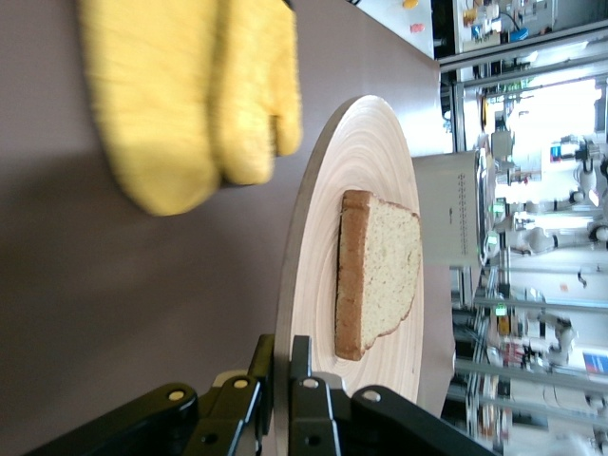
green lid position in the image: can't see any green lid
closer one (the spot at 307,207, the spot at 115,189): the spot at 307,207
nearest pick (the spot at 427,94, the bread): the bread
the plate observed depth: 259 millimetres
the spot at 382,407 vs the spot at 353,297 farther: the spot at 353,297
